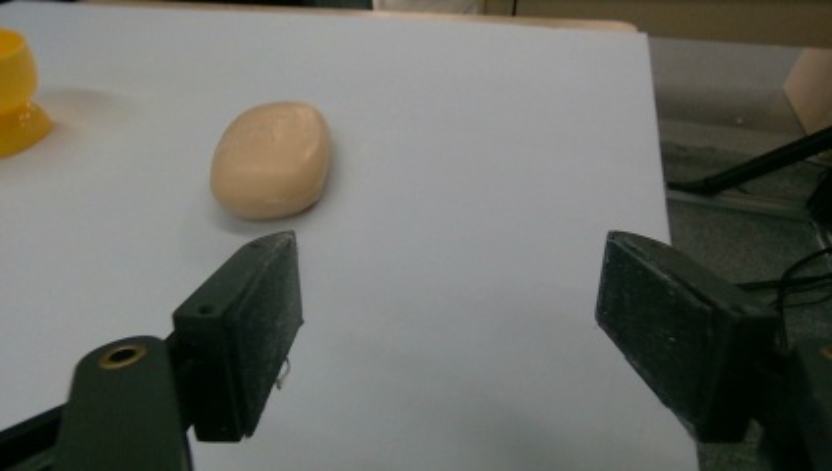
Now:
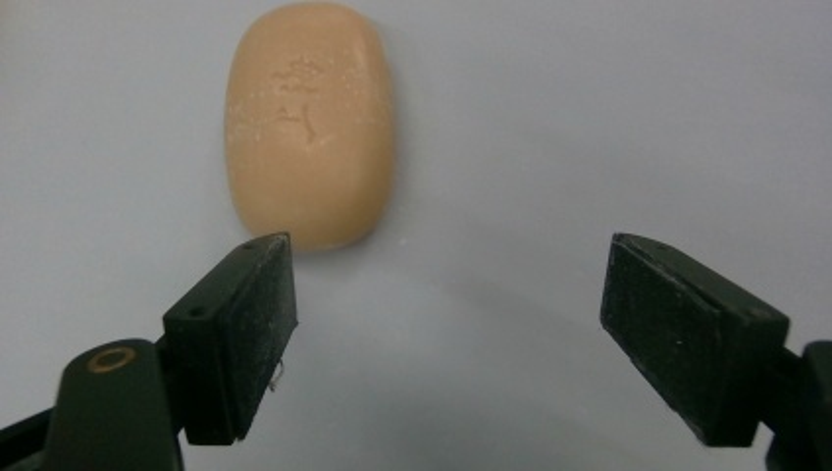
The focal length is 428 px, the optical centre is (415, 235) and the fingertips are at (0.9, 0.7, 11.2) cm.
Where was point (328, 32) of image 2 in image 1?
[292, 108]
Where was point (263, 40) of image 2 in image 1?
[248, 116]
